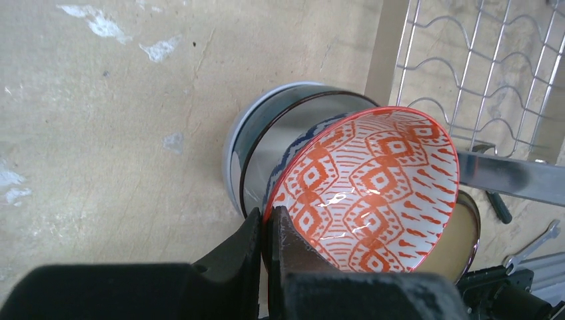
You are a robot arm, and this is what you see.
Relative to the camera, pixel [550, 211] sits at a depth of 53 centimetres.
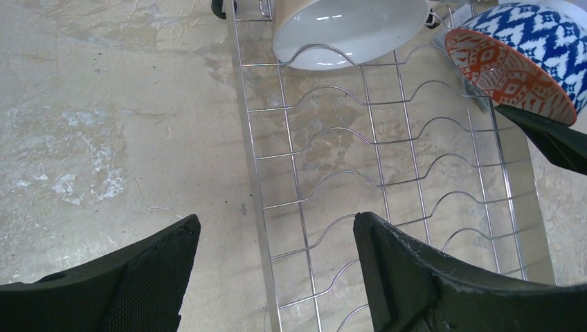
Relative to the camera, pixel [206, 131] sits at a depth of 27 centimetres.
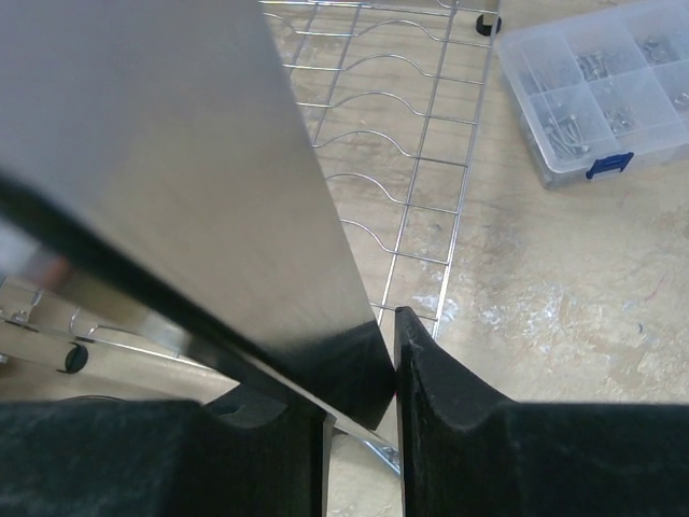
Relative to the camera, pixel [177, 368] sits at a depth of 35 centimetres.
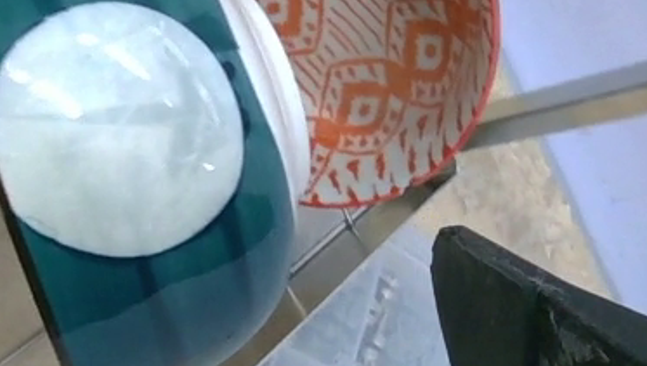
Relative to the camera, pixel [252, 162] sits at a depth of 13 centimetres.
